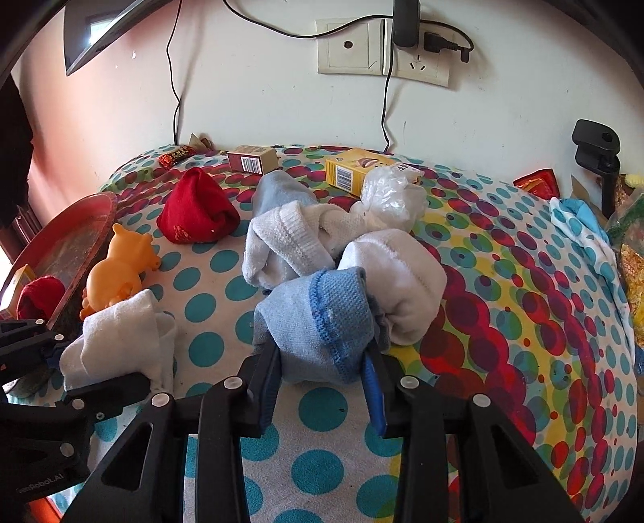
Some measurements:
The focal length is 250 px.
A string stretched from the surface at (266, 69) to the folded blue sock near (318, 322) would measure 35.5 cm.
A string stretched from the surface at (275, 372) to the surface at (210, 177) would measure 15.9 cm.
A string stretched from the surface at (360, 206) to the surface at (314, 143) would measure 22.9 cm.
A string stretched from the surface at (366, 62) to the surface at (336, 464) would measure 37.6 cm.
